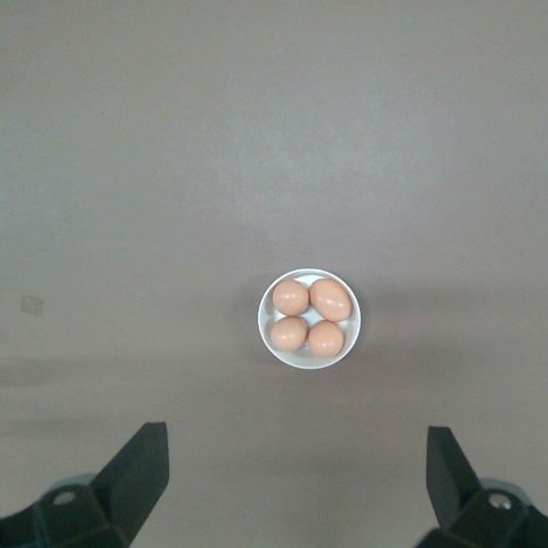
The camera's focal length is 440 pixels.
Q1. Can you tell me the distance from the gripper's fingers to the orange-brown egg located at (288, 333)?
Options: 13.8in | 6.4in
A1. 13.8in

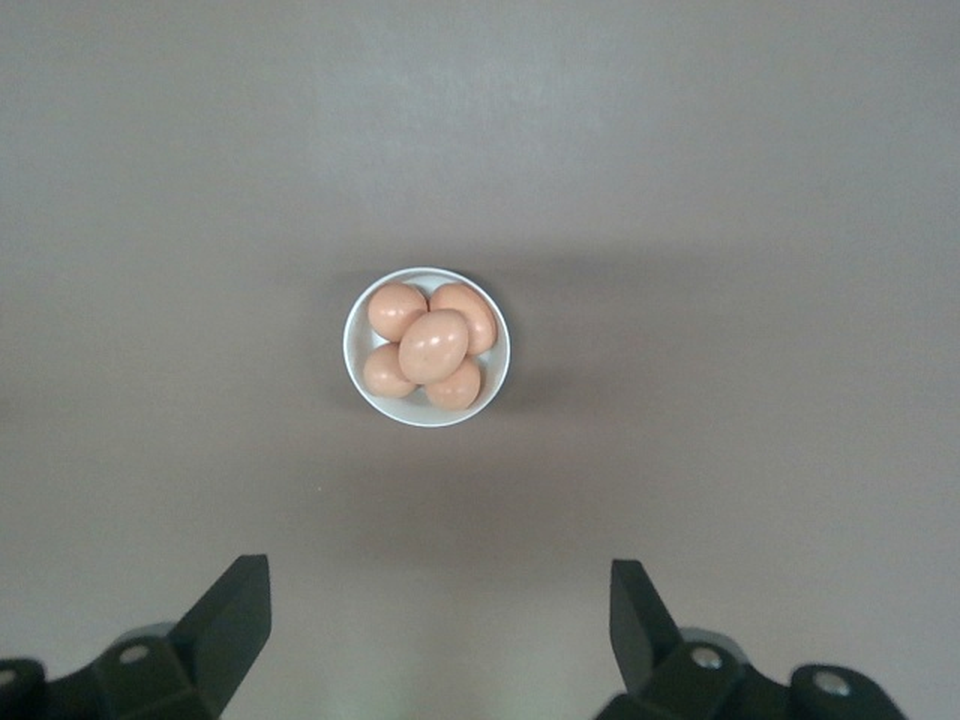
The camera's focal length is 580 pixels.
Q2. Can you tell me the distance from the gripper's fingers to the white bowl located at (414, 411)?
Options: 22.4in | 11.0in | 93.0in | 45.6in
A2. 11.0in

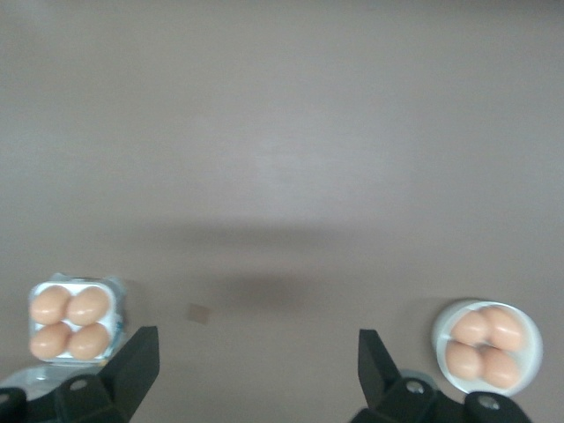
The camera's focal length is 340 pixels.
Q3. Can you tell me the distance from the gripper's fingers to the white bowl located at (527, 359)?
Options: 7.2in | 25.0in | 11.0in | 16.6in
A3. 16.6in

